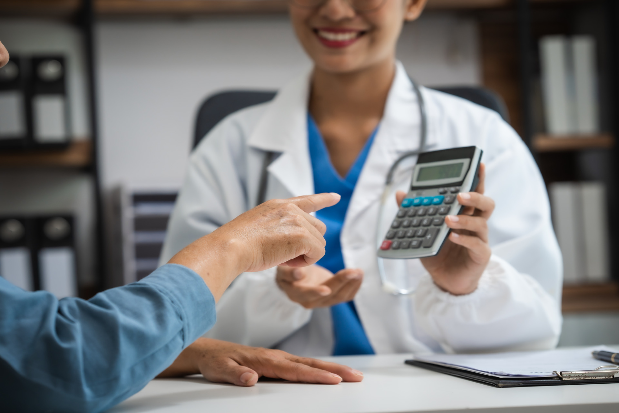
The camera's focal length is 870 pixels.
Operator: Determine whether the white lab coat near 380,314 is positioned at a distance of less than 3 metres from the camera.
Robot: Yes
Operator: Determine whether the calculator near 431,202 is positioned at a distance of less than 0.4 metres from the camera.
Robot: No
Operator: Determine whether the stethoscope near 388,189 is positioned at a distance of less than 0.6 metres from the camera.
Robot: No
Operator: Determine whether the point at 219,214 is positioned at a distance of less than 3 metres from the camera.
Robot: Yes
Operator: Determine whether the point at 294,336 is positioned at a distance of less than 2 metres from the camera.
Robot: Yes
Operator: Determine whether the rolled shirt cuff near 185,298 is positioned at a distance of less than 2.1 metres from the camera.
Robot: Yes
